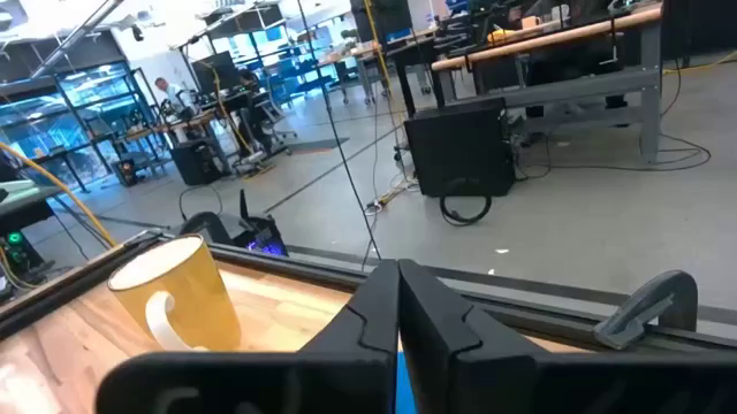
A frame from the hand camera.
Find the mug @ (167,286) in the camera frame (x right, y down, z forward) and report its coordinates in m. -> (-0.183, 0.072, 0.343)
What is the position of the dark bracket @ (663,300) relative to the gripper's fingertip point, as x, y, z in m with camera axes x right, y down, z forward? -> (0.211, 0.049, 0.163)
